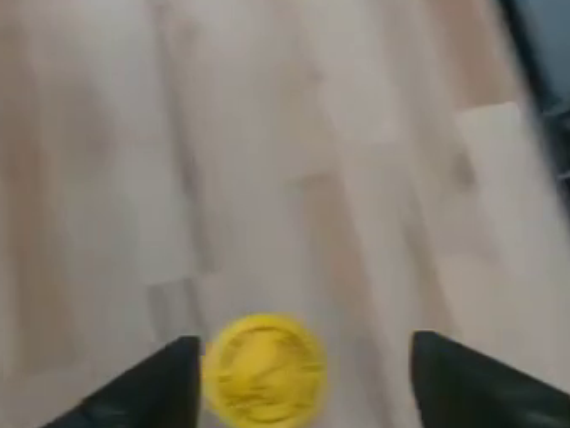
Input: Measure how far the yellow lid at (263,374) is from the gripper's fingertips. Give it in inches.
Output: about 4.1 inches
